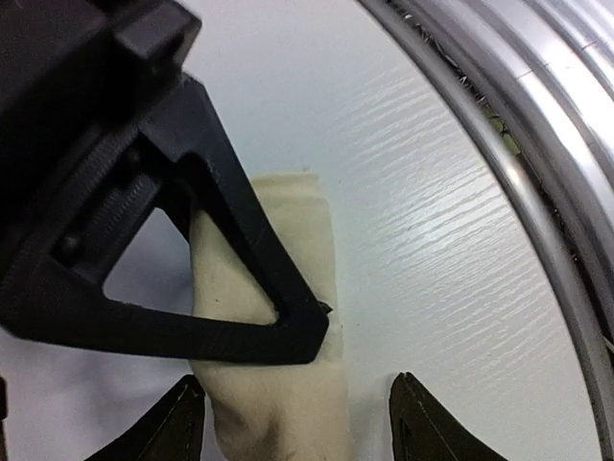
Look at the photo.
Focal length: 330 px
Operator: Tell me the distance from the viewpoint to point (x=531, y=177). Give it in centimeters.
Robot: 10.3 cm
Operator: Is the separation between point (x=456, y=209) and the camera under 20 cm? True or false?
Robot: true
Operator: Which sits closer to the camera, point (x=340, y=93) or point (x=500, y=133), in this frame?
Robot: point (x=500, y=133)
